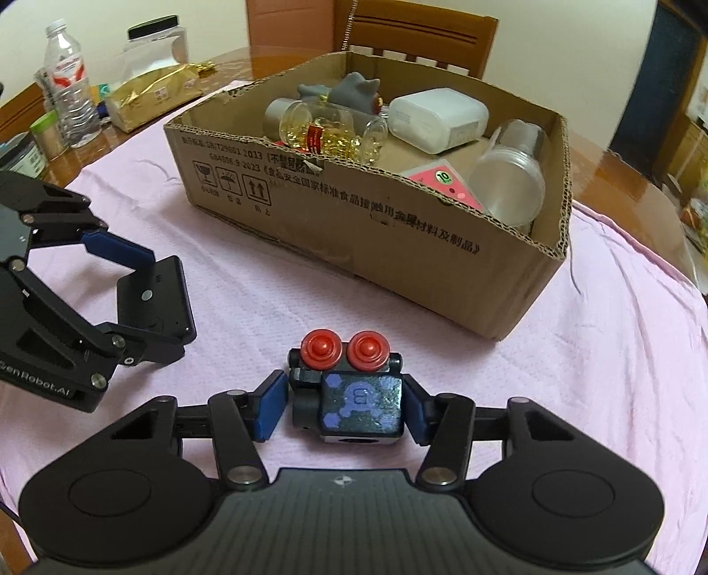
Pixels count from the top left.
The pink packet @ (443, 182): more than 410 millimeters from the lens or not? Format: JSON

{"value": false}

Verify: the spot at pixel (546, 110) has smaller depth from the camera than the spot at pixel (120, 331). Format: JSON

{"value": false}

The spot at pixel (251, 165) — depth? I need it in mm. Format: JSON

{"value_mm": 167}

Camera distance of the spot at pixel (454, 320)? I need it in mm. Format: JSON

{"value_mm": 177}

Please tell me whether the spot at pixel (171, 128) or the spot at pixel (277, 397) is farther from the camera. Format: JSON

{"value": "spot at pixel (171, 128)"}

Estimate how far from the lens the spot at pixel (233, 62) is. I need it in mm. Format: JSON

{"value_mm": 505}

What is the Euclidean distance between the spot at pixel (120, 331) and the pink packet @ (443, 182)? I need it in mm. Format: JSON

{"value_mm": 198}

